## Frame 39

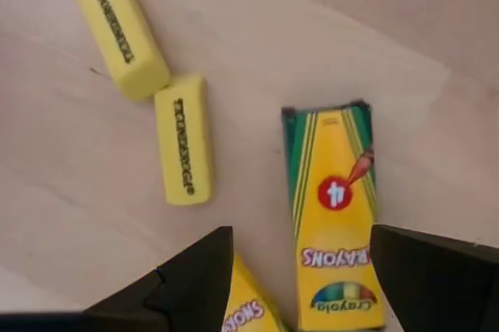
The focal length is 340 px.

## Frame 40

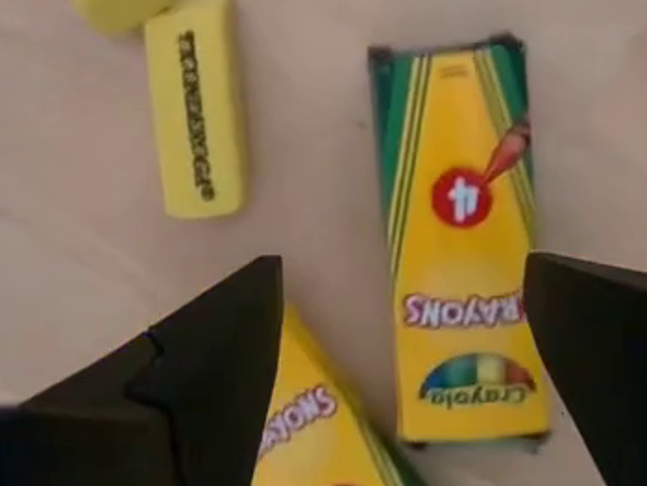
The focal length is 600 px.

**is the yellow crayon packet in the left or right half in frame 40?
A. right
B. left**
A

